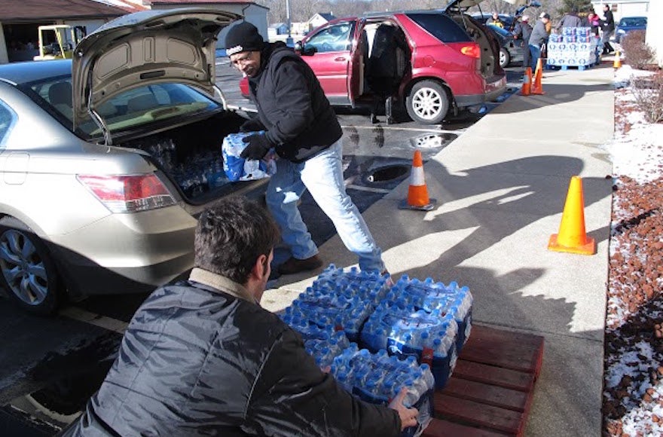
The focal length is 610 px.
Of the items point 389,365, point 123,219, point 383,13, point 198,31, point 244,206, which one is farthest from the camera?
point 383,13

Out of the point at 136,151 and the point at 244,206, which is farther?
the point at 136,151

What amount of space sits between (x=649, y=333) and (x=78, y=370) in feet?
10.7

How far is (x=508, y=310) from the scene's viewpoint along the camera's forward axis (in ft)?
12.7

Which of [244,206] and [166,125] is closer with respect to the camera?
[244,206]

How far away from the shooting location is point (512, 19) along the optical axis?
74.7 feet

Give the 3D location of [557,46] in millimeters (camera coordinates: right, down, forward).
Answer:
(6361, -4837, 17125)

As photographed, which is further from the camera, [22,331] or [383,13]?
[383,13]

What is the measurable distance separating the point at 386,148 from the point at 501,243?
387 centimetres

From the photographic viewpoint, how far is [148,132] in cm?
437

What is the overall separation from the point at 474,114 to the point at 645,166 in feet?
15.1

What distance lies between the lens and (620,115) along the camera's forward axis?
10.1 metres

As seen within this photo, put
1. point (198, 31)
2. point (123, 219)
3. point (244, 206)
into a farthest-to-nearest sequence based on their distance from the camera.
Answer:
1. point (198, 31)
2. point (123, 219)
3. point (244, 206)

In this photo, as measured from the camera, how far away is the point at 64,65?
446cm

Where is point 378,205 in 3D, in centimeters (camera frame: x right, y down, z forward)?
(46, -13, 598)

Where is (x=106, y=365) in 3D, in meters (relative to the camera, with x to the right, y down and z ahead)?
(-1.29, 0.85, 3.50)

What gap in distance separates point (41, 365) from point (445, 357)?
236 cm

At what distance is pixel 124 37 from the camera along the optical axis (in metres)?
3.77

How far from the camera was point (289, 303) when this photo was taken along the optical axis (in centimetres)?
407

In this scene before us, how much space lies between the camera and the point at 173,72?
448 centimetres

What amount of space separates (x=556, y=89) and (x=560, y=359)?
37.3 feet

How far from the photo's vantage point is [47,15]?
32281mm

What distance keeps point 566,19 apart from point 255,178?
51.5ft
